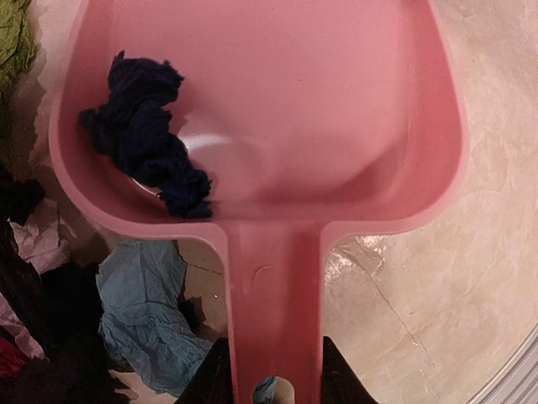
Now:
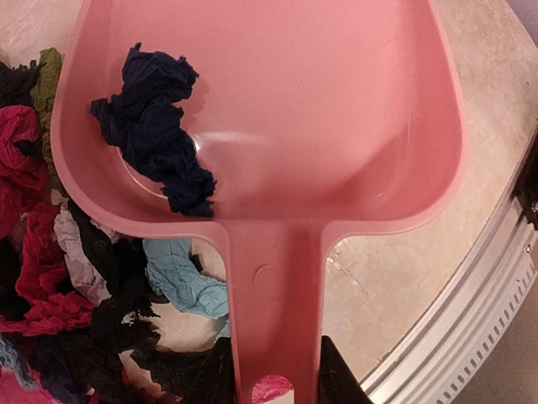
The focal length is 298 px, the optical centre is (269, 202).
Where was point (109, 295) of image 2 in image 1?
[44, 352]
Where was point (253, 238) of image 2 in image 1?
moved
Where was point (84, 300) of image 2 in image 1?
[12, 348]
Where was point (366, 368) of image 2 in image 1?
out of view
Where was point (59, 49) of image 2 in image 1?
out of view
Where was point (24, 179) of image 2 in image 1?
out of view
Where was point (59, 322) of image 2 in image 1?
out of view
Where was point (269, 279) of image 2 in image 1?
moved
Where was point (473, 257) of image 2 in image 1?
out of view
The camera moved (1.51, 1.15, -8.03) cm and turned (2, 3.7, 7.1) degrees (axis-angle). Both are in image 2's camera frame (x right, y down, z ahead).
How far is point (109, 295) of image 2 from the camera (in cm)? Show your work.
In image 1: (44, 352)
Lens distortion: too large to triangulate
Depth ≈ 14.7 cm
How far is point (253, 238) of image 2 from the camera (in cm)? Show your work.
In image 1: it moved, so can't triangulate
Depth ≈ 7.2 cm
